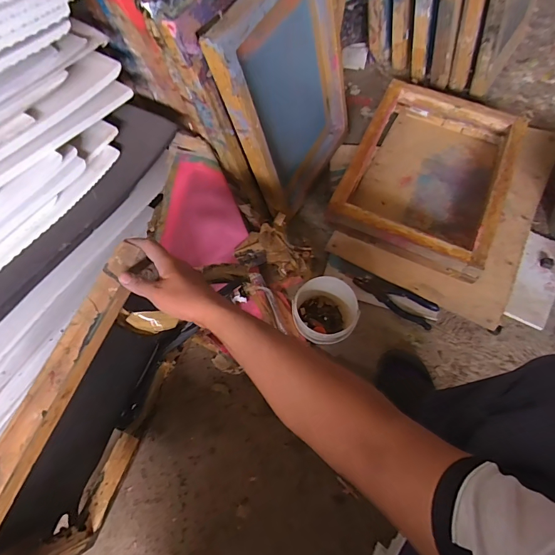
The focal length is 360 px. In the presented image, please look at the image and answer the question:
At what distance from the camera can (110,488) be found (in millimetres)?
662

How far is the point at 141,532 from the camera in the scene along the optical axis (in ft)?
2.173

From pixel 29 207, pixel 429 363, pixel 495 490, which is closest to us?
pixel 495 490

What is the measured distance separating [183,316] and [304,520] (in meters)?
0.477

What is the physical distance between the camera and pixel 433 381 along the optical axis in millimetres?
759

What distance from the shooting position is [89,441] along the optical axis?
63.4cm

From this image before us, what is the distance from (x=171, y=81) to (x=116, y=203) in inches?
9.45

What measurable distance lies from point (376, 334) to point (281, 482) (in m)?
0.355

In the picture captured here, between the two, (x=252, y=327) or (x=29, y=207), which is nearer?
(x=252, y=327)

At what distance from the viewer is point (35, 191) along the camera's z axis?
55.9 cm

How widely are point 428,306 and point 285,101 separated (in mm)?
542

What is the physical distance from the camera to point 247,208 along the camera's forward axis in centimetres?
76.4

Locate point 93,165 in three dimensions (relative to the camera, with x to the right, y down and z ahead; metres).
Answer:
(-0.321, -0.195, 0.631)

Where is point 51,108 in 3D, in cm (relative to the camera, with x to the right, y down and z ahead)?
(-33.8, -25.4, 54.3)

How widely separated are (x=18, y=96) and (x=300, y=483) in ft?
2.527

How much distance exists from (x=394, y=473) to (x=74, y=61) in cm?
68.1

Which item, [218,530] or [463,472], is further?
[218,530]

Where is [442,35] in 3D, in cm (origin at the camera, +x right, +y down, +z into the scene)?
(41.2, -60.4, 90.4)

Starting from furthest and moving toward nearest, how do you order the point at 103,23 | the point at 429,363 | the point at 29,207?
1. the point at 429,363
2. the point at 103,23
3. the point at 29,207

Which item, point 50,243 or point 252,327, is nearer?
point 252,327

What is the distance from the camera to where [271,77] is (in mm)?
700

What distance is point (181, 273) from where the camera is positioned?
0.460 metres

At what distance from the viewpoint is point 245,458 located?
0.704 metres
